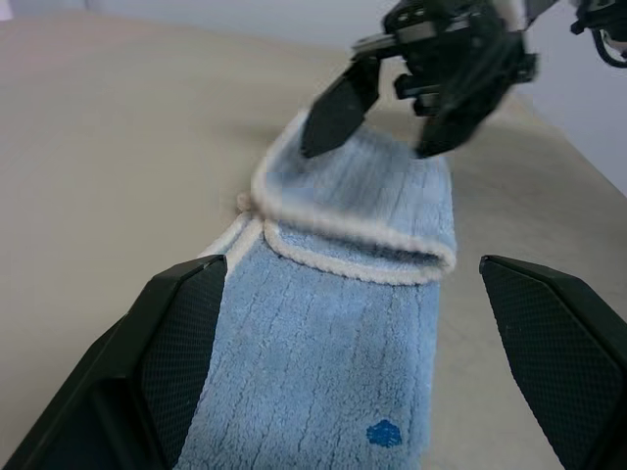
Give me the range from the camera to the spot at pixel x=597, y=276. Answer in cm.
Somewhere near 23.5 cm.
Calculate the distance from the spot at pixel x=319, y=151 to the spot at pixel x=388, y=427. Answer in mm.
129 mm or so.
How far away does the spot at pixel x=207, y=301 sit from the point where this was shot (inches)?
3.5 in from the camera.
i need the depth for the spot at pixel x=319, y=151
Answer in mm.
It's roughly 197 mm from the lens.
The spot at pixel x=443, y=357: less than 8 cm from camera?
nope
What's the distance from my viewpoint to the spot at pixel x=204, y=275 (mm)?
87 mm from the camera.
